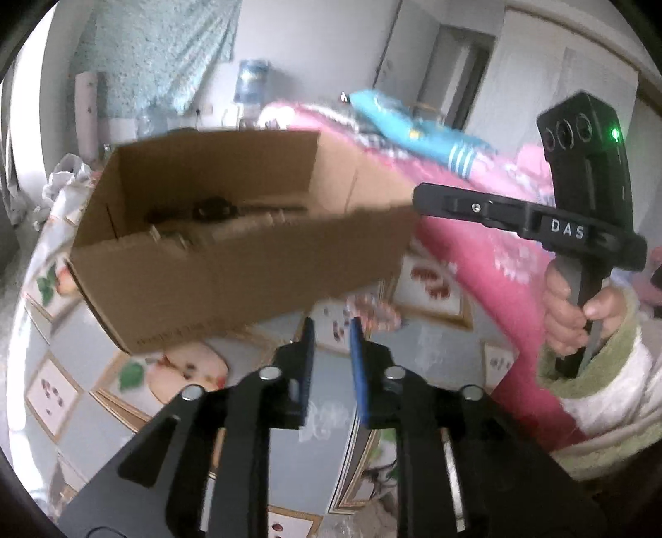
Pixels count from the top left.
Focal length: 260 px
Distance, the point at column 201, row 181 to the point at column 339, row 249? Answer in inches.
=> 8.9 inches
Please tell me the depth of the point at column 339, row 311 as seen from the camera. Answer in inches.
=> 10.0 inches
Please give distance of the point at column 292, row 134 from the point at column 209, row 371. Answer in inches.
=> 12.4 inches
